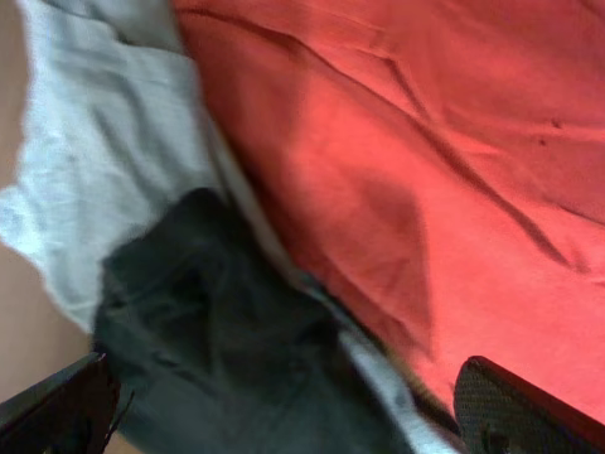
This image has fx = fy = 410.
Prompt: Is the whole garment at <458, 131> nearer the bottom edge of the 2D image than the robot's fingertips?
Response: No

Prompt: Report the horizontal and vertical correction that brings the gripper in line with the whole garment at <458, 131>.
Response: 6.3cm right / 4.0cm up

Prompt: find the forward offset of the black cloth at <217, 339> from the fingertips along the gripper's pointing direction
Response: Around 6.6cm

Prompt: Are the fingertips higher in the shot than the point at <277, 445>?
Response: Yes

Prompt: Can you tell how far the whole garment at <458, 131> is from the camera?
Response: Around 15.0cm

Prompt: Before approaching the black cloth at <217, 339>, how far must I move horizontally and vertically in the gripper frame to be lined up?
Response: 2.9cm left / 4.5cm down

